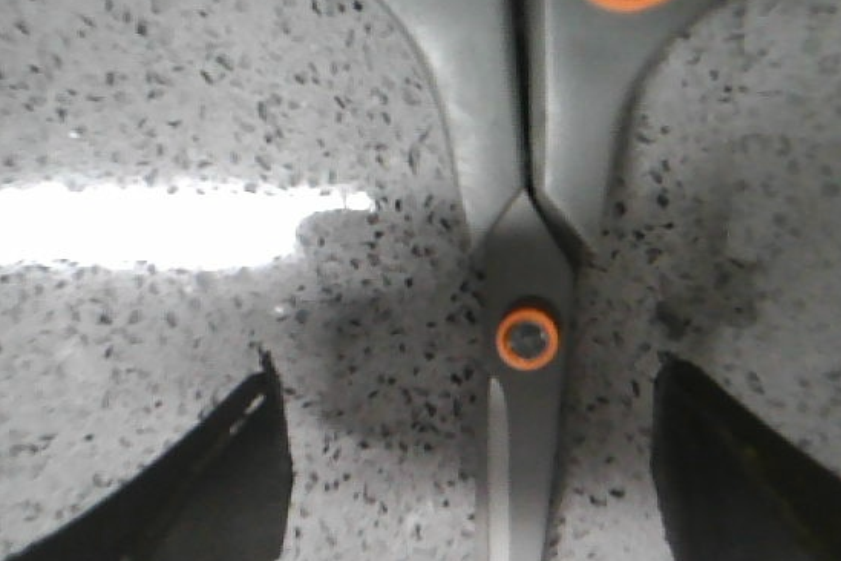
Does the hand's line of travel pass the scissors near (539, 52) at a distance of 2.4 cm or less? no
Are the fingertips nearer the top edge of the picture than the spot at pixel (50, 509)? yes
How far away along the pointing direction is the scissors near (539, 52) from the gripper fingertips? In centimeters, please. 2.1 cm
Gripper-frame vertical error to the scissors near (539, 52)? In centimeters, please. up: 5.4 cm
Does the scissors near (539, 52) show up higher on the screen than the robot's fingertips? yes
